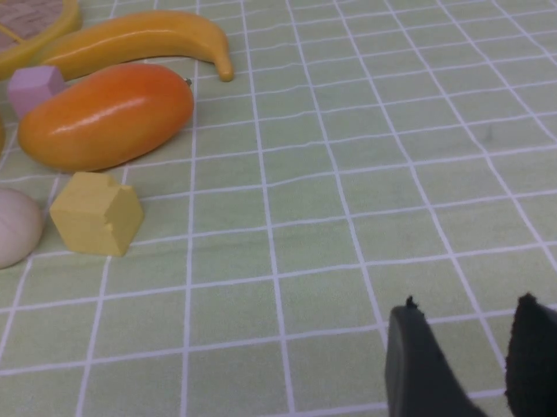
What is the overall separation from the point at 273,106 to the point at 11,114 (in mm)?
216

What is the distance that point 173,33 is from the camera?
45.4 cm

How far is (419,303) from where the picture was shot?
260 millimetres

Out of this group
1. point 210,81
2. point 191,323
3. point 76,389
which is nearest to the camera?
point 76,389

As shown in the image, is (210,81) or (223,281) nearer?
(223,281)

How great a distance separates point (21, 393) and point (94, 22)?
0.423 meters

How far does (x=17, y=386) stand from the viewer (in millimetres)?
242

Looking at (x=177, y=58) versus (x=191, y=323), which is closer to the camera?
(x=191, y=323)

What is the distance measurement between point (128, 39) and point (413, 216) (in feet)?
0.984

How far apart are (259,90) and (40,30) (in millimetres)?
241

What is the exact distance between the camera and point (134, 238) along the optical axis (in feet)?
1.010

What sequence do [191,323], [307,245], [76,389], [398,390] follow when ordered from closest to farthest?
[398,390] → [76,389] → [191,323] → [307,245]

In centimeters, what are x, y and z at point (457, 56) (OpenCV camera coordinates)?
(14.3, -12.2, 43.0)

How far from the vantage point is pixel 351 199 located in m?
0.318

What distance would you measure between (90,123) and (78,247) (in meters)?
0.084

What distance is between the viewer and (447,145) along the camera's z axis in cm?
34.9

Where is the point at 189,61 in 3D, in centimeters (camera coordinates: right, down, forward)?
(-7.9, -13.0, 46.6)

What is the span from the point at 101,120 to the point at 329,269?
17.6 centimetres

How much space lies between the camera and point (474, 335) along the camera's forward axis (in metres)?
0.245

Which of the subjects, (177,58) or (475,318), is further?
(177,58)

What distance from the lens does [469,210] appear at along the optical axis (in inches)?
11.97

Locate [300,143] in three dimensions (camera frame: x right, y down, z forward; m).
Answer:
(0.015, -0.045, 0.364)

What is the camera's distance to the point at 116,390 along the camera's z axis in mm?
237
